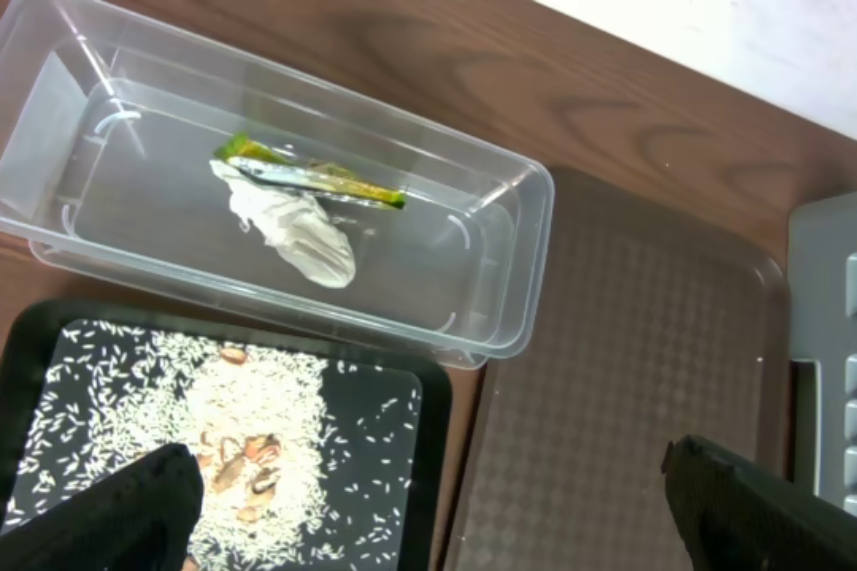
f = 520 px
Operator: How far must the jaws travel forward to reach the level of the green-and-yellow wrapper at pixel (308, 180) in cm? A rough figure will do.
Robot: 28 centimeters.
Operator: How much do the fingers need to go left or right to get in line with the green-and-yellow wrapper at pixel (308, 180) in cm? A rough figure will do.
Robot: 8 centimeters left.
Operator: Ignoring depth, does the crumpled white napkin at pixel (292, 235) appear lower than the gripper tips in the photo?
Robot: No.
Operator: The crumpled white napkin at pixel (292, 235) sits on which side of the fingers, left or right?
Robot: Left.
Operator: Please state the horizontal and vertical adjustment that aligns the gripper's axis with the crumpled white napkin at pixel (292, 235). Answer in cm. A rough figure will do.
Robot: 9 centimeters left / 5 centimeters down.
